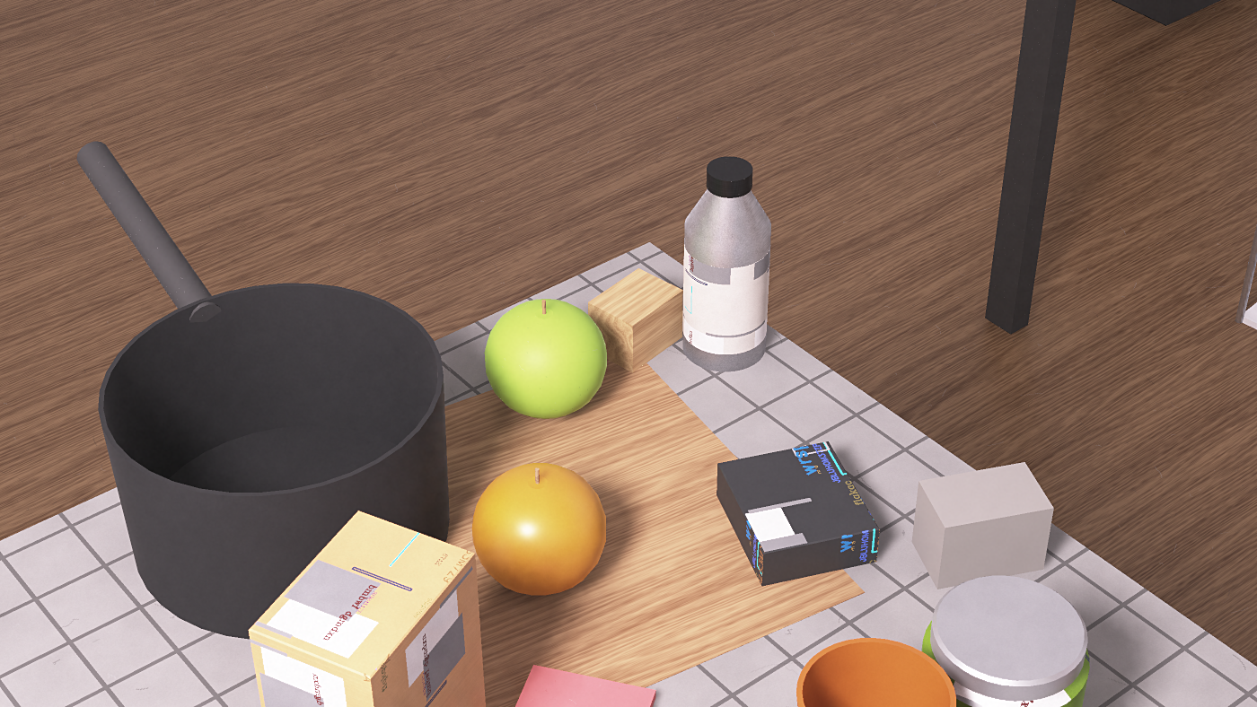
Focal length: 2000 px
nearer of the block located at (637, 318) and the point at (1028, 337) ... The block located at (637, 318)
camera range to the point at (252, 299) ... 1.3 m
the bottle located at (726, 271) → the point at (243, 420) length ... 0.3 m
farthest of the jar located at (1009, 644) and the pot located at (261, 426) ... The pot
distance camera to the bottle located at (726, 271) ... 1.3 m
the point at (243, 420) observed depth ... 1.3 m
which farther the point at (1169, 594) vs the point at (188, 572) ... The point at (1169, 594)
the point at (222, 589) distance to camera ... 1.1 m
